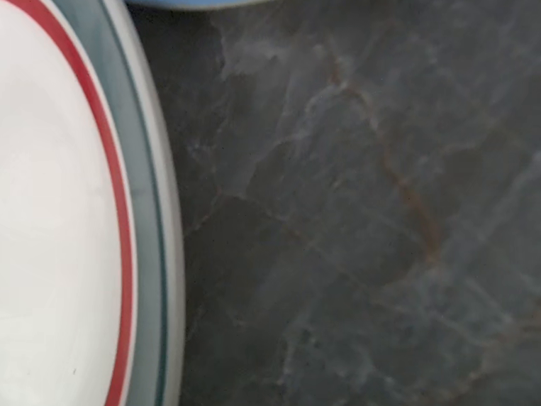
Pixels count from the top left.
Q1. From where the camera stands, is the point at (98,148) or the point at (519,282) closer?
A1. point at (519,282)

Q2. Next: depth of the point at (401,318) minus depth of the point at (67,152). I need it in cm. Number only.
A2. -2.4

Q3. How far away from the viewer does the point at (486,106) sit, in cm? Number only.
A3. 8.4

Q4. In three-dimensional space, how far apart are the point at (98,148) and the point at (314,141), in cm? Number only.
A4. 5.0

